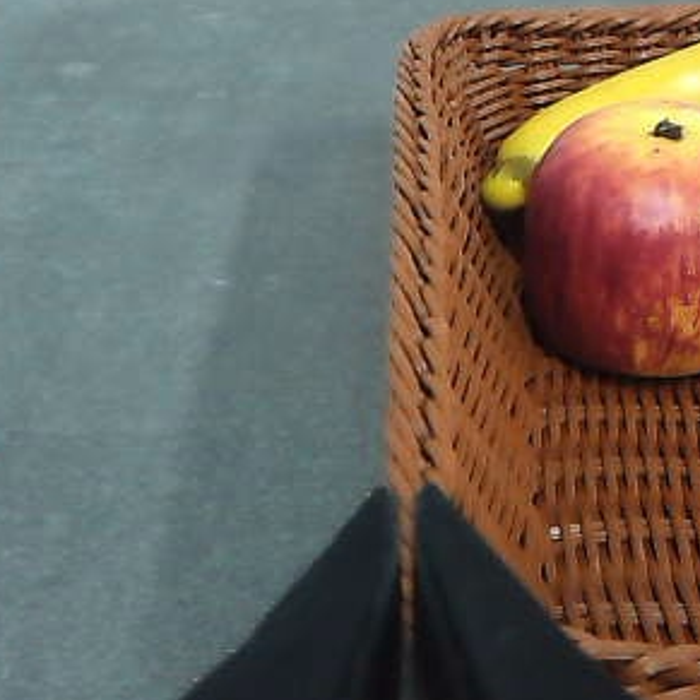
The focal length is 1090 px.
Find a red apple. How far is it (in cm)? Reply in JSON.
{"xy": [655, 217], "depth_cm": 27.2}
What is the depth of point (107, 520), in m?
0.278
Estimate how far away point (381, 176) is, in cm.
42.5
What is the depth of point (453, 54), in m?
0.387
